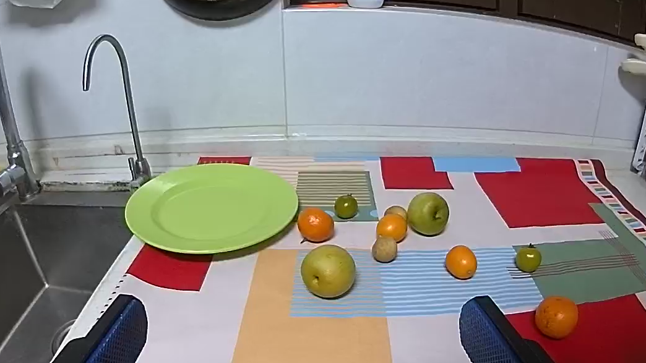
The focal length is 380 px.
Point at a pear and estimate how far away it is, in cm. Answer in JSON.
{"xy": [327, 272], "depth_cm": 32.2}
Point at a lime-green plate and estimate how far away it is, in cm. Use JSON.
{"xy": [209, 210], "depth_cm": 47.5}
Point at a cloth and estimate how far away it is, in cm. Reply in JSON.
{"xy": [308, 350], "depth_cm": 28.7}
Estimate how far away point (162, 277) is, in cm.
36.3
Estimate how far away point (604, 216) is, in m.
0.43
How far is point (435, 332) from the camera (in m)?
0.30
